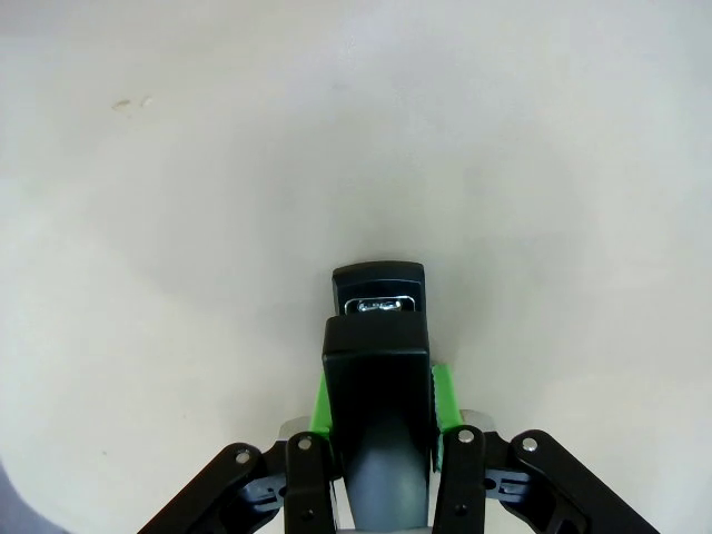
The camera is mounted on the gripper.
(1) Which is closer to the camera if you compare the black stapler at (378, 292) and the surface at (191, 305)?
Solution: That would be the black stapler at (378, 292).
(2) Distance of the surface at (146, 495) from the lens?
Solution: About 0.196 m.
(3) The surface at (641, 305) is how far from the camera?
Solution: I'd say 0.145 m.
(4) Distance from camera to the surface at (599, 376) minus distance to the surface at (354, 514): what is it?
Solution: The surface at (599, 376) is 0.039 m farther back.
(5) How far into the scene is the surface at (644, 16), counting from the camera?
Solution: It's about 0.114 m away.
